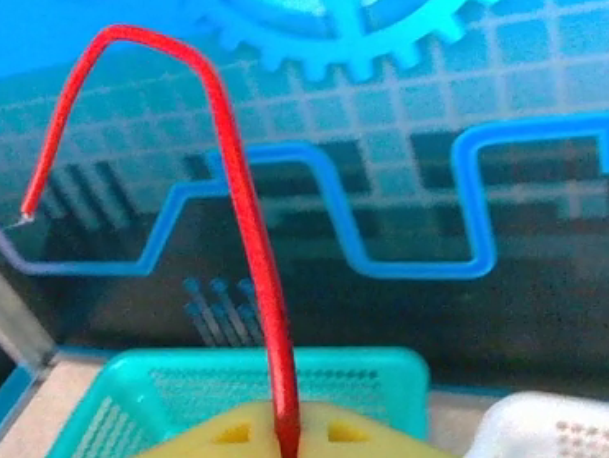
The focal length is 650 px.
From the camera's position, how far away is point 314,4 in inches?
17.41

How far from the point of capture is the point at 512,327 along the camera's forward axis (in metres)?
0.586

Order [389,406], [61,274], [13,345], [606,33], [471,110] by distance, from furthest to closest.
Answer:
[13,345]
[61,274]
[389,406]
[471,110]
[606,33]

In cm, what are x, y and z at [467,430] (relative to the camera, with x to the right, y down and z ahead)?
(15.3, 19.1, 62.1)

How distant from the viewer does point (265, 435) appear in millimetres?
81

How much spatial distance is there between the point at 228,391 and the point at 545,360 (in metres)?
0.307

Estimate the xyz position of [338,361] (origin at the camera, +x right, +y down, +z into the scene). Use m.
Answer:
(0.031, 0.120, 0.591)

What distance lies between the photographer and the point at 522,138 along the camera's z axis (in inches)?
18.04

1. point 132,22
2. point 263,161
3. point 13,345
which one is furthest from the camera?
point 13,345

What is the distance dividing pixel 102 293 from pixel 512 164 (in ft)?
1.735

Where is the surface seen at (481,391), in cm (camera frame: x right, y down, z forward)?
(17.5, 16.1, 65.0)

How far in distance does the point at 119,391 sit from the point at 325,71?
0.413 meters

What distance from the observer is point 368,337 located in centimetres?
66.8

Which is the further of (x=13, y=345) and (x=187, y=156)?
(x=13, y=345)

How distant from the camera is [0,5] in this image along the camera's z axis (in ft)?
1.763

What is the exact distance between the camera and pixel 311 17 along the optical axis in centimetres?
45.0

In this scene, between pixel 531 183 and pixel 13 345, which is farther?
pixel 13 345

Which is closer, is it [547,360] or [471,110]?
[471,110]

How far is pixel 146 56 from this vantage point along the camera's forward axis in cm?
52.3

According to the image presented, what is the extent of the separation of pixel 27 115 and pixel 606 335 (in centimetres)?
57.1

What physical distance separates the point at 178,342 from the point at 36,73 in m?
0.378

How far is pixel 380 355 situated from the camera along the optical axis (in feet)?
1.890

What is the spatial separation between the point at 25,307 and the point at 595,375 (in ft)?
2.342
